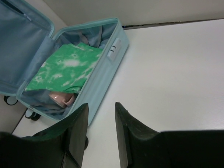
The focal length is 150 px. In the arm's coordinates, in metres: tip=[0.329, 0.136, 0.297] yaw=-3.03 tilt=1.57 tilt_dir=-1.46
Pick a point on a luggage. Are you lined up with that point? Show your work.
Luggage: pixel (106, 70)
Going straight down, the gripper lands at: (164, 160)
Offset right in the picture ≈ -0.103 m
Offset up in the picture ≈ 0.272 m
Picture right, in the arm's axes = (cos(yaw), sin(yaw)) = (cos(-3.03), sin(-3.03)) = (-0.994, -0.111)
Picture up, in the arm's axes = (-sin(yaw), cos(yaw)) = (0.111, -0.994)
Move = offset right × picture right + offset up × picture up = -0.103 × (-0.994, -0.111) + 0.272 × (0.111, -0.994) = (0.133, -0.259) m
New position = tip + move = (0.329, 0.136) + (0.133, -0.259) = (0.462, -0.123) m
Length of the move = √(0.133² + (-0.259)²) = 0.291 m
Lined up (within 0.02 m)? 0.291 ≥ 0.02, so no
